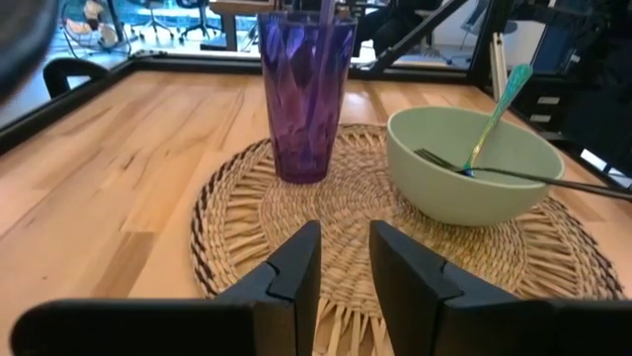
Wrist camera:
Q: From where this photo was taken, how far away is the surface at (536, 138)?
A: 30.0cm
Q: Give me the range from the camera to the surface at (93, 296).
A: 22.6cm
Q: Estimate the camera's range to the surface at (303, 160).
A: 33.0cm
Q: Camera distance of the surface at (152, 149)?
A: 40.3cm
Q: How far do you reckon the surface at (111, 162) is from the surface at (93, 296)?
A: 19.8cm
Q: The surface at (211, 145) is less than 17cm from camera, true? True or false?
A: false
